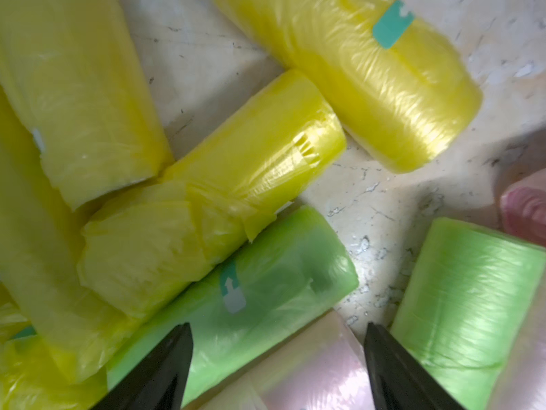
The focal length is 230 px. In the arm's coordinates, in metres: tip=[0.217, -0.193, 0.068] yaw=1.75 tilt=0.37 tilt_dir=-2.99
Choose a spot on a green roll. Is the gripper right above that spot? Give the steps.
Green roll: pixel (478, 271)
Going straight down, the gripper lands at: (282, 320)
Gap right in the image ≈ 0.092 m
Gap up in the image ≈ 0.021 m
Image right, in the arm's axes = (cos(yaw), sin(yaw)) = (cos(1.75), sin(1.75)) = (-0.178, 0.984)
Image up, in the arm's axes = (-sin(yaw), cos(yaw)) = (-0.984, -0.178)
Move = gap right × image right + gap up × image up = 0.092 × (-0.178, 0.984) + 0.021 × (-0.984, -0.178) = (-0.037, 0.087) m
Target = tip + move = (0.217, -0.193) + (-0.037, 0.087) = (0.180, -0.106) m
Distance to move = √((-0.037)² + 0.087²) = 0.095 m
Lined up (within 0.02 m)? 0.095 ≥ 0.02, so no
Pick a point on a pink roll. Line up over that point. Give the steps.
Pink roll: pixel (315, 374)
Going straight down, the gripper lands at: (282, 320)
Gap right in the image ≈ 0.017 m
Gap up in the image ≈ -0.031 m
Image right, in the arm's axes = (cos(yaw), sin(yaw)) = (cos(1.75), sin(1.75)) = (-0.178, 0.984)
Image up, in the arm's axes = (-sin(yaw), cos(yaw)) = (-0.984, -0.178)
Move = gap right × image right + gap up × image up = 0.017 × (-0.178, 0.984) + (-0.031) × (-0.984, -0.178) = (0.027, 0.022) m
Target = tip + move = (0.217, -0.193) + (0.027, 0.022) = (0.244, -0.171) m
Distance to move = √(0.027² + 0.022²) = 0.035 m
Lined up before the move (within 0.02 m)? 0.035 ≥ 0.02, so no
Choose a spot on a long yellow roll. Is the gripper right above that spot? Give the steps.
Long yellow roll: pixel (171, 228)
Going straight down, the gripper lands at: (282, 320)
Gap right in the image ≈ -0.046 m
Gap up in the image ≈ 0.042 m
Image right, in the arm's axes = (cos(yaw), sin(yaw)) = (cos(1.75), sin(1.75)) = (-0.178, 0.984)
Image up, in the arm's axes = (-sin(yaw), cos(yaw)) = (-0.984, -0.178)
Move = gap right × image right + gap up × image up = -0.046 × (-0.178, 0.984) + 0.042 × (-0.984, -0.178) = (-0.033, -0.053) m
Target = tip + move = (0.217, -0.193) + (-0.033, -0.053) = (0.184, -0.246) m
Distance to move = √((-0.033)² + (-0.053)²) = 0.062 m
Lined up (within 0.02 m)? 0.062 ≥ 0.02, so no
